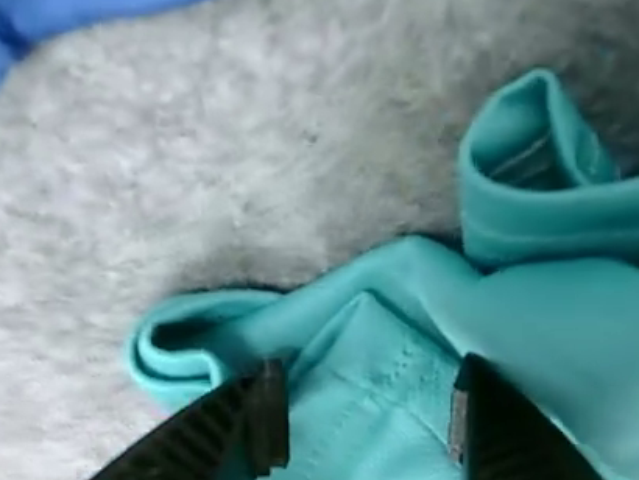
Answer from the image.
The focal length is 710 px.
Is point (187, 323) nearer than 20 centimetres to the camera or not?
yep
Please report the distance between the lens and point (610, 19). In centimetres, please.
about 9 centimetres
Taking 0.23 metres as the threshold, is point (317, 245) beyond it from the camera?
nope
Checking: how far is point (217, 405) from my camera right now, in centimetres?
about 11 centimetres
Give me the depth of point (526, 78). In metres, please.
about 0.10 metres
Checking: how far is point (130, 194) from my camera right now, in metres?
about 0.12 metres
